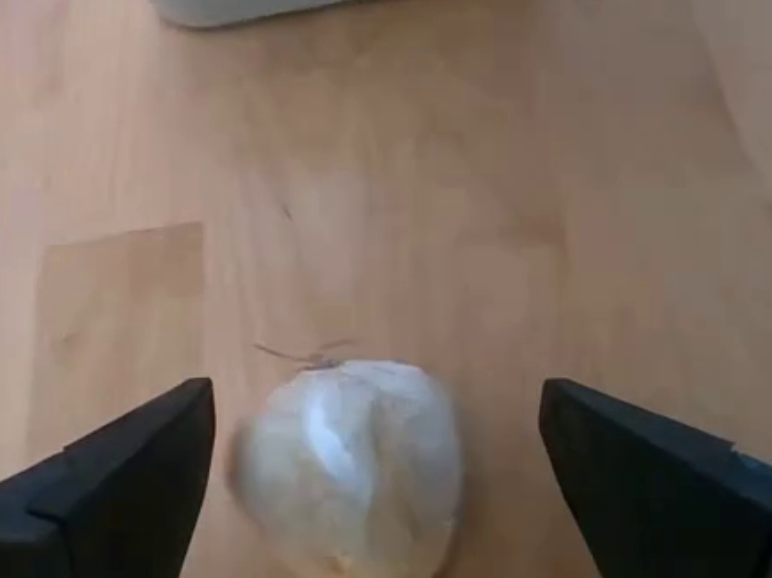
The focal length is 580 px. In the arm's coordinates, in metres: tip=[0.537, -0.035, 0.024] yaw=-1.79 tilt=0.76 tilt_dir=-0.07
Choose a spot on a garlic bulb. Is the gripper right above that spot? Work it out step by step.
Garlic bulb: pixel (348, 453)
Going straight down, the gripper lands at: (381, 414)
Error right in the picture ~ -0.004 m
Error up in the picture ~ -0.010 m
Picture right, in the arm's axes = (cos(yaw), sin(yaw)) = (cos(-1.79), sin(-1.79)) = (-0.217, -0.976)
Picture up, in the arm's axes = (-sin(yaw), cos(yaw)) = (0.976, -0.217)
Move = error right * picture right + error up * picture up = -0.004 * (-0.217, -0.976) + (-0.010) * (0.976, -0.217) = (-0.009, 0.006) m
Target = tip + move = (0.537, -0.035) + (-0.009, 0.006) = (0.528, -0.029) m
Distance to move = sqrt((-0.009)**2 + 0.006**2) = 0.011 m
Lined up (within 0.02 m)? 0.011 < 0.02, so yes
